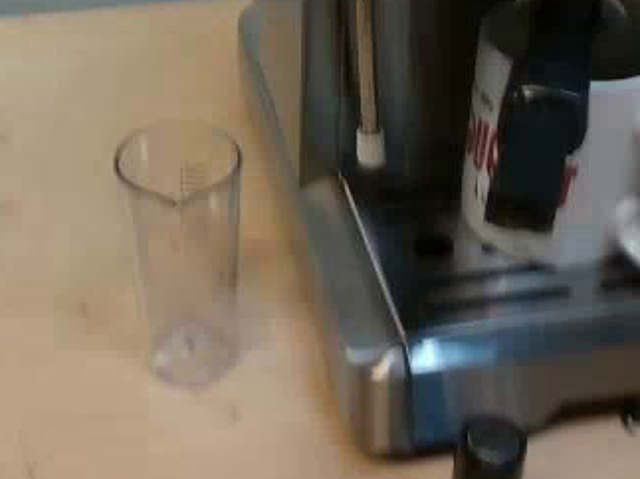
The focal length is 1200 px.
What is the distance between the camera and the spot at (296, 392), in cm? 53 centimeters
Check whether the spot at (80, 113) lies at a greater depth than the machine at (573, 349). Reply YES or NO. YES
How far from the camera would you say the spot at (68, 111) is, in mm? 694 millimeters
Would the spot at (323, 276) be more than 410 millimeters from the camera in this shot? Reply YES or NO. YES
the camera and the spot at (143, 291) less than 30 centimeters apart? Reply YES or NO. NO
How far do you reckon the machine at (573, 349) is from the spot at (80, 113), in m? 0.34 meters
